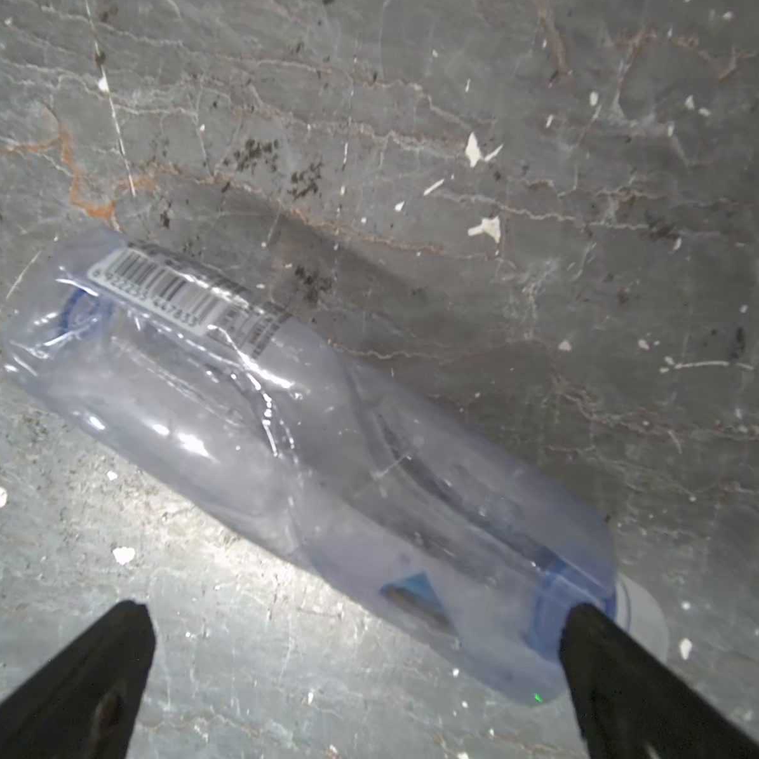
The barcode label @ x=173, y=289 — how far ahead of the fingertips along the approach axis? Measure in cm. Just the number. 3.9
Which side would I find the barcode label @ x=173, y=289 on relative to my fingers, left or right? left
